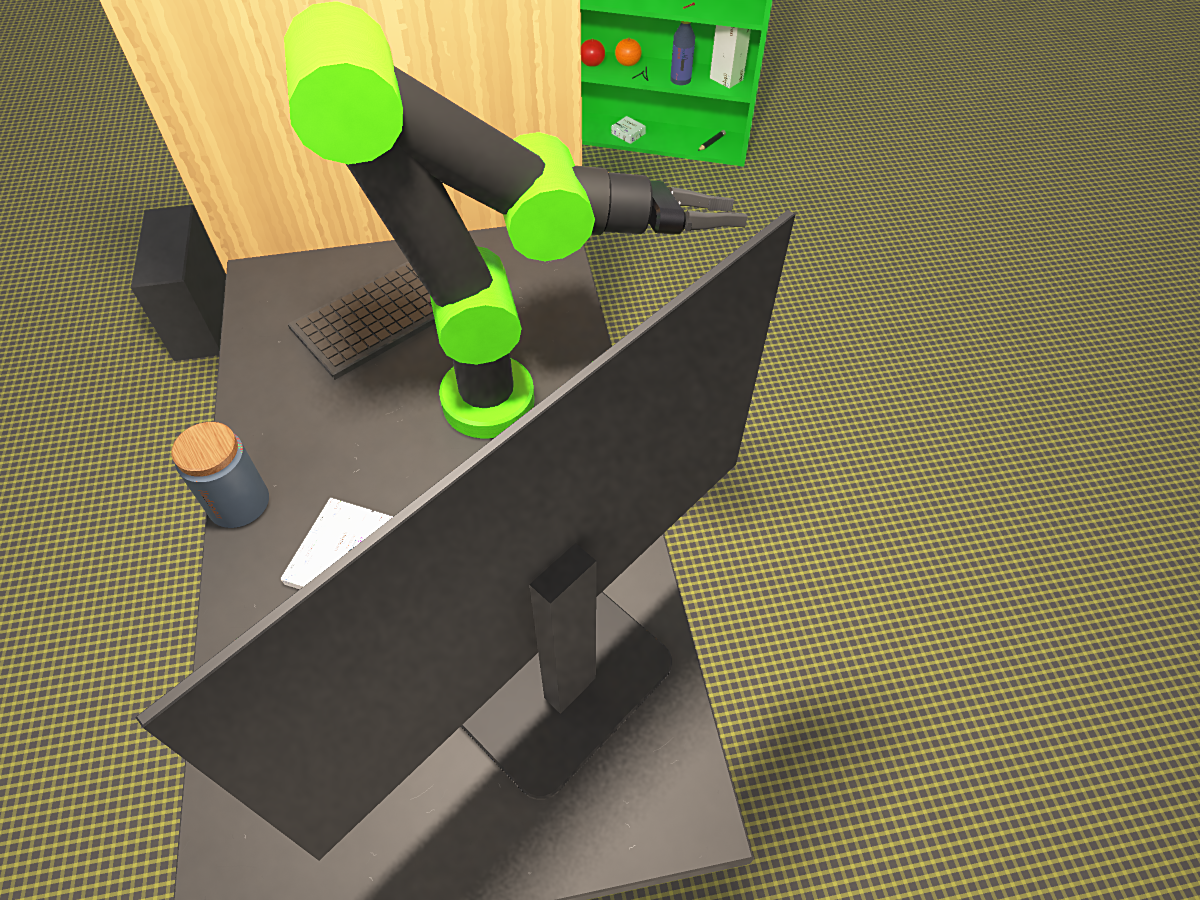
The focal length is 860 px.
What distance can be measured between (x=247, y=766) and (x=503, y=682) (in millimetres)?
298

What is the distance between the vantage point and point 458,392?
3.777 ft

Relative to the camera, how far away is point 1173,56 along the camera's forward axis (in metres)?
3.098

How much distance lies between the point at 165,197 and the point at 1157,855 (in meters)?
2.953

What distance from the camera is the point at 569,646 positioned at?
0.808m

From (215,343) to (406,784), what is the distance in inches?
64.28

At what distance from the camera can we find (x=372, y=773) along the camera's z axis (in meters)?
0.701

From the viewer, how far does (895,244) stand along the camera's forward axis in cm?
249.1

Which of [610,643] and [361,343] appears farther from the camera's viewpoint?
[361,343]

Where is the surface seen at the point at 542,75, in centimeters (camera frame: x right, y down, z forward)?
(-8.1, -52.8, 120.6)

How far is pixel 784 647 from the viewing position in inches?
69.37

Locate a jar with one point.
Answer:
[220, 474]

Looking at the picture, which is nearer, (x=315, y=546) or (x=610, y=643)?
(x=610, y=643)

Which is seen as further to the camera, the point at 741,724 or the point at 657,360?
the point at 741,724

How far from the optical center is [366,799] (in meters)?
0.724

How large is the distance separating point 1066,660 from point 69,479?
7.323 ft

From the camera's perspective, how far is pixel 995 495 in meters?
1.984

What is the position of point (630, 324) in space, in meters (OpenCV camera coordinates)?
(0.082, -0.337, 2.296)
